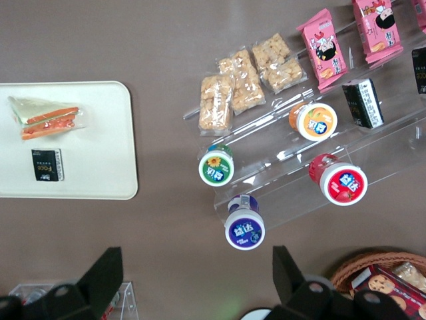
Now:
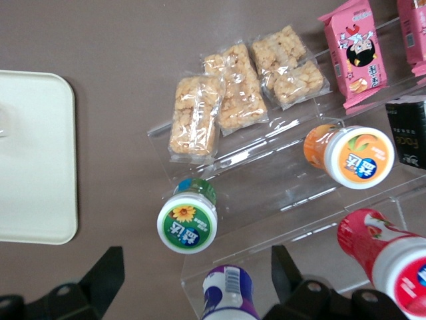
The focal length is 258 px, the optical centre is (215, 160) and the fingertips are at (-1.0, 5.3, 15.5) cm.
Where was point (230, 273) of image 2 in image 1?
[244, 197]
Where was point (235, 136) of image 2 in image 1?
[244, 114]
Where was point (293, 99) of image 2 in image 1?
[282, 86]
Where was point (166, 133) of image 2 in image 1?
[196, 116]
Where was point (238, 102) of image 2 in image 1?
[244, 91]
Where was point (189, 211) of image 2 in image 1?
[217, 160]
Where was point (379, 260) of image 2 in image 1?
[322, 176]
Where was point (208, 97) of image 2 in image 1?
[223, 89]
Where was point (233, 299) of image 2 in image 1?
[245, 204]
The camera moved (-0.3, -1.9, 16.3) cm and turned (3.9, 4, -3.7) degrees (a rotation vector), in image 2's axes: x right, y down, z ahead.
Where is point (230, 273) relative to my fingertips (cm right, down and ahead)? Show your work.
Match in image 1: (244, 197)
Lens distortion: small
Without the rotation = (244, 197) rotated by (-3.9, -4, 3.7) degrees = (223, 216)
Disparity in y = 216 - 273 = -57 px
Pixels from centre = 216 - 160 = 56 px
Depth = (focal length · move down - pixels from centre · move ahead) / disparity = (258 · (-1.9) - 56 · 16.3) / (-57) = (-490.2 - 912.8) / (-57) = -1403 / (-57) = 24.6 cm
Right of the camera = (x - centre x) · depth / focal length = (230 - 215) · 24.6 / 258 = 1.4 cm
Down from the camera = (y - centre y) · depth / focal length = (273 - 160) · 24.6 / 258 = 10.8 cm
Offset = (right, down, depth) - fingertips = (1.4, 10.8, 24.6) - (-1.0, 5.3, 15.5) = (2.4, 5.5, 9.1) cm
Would closing now pinch that exact spot? no
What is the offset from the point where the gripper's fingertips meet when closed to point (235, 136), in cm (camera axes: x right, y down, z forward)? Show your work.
Match in image 1: (244, 114)
Lens distortion: small
Without the rotation = (244, 114) rotated by (-3.9, -4, 3.7) degrees = (228, 133)
Disparity in x = 228 - 235 = -7 px, too small to triangulate
Estimated depth ≈ 38.7 cm
Right of the camera = (x - centre x) · depth / focal length = (235 - 215) · 38.7 / 258 = 3.0 cm
Down from the camera = (y - centre y) · depth / focal length = (136 - 160) · 38.7 / 258 = -3.6 cm
Offset = (right, down, depth) - fingertips = (3.0, -3.6, 38.7) - (-1.0, 5.3, 15.5) = (4.0, -8.9, 23.2) cm
Would closing now pinch that exact spot? no
